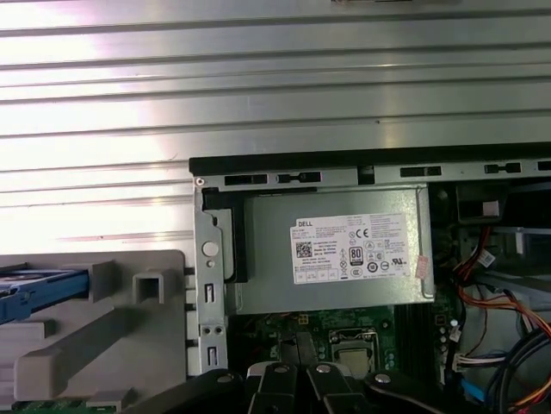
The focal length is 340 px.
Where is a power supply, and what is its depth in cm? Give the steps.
Pixel: (336, 250)
Edges: (321, 182), (328, 308)
Size in pixels = √((328 - 321)² + (308 - 182)²) = 126 px
Actual size ≈ 8.2 cm
Distance from the camera = focal length × actual size / size in pixels = 340 × 8.2 / 126 = 22.1 cm
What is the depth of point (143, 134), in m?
0.381
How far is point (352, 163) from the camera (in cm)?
21.4
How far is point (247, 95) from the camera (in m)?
0.386
